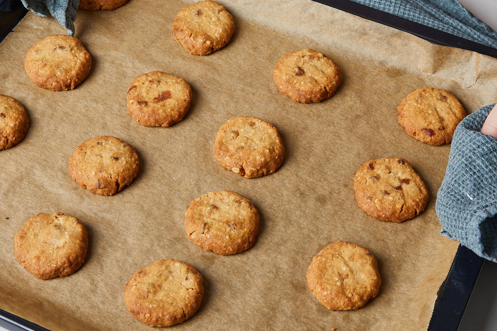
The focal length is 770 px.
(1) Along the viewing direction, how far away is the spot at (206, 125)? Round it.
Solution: about 0.69 meters
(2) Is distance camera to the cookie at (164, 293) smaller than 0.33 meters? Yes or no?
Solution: no
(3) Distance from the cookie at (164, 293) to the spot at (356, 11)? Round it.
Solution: about 0.31 meters
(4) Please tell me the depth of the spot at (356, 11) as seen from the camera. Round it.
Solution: about 0.72 meters
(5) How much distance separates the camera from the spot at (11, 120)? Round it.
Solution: about 0.67 meters
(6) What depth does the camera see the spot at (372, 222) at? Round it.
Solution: about 0.65 meters
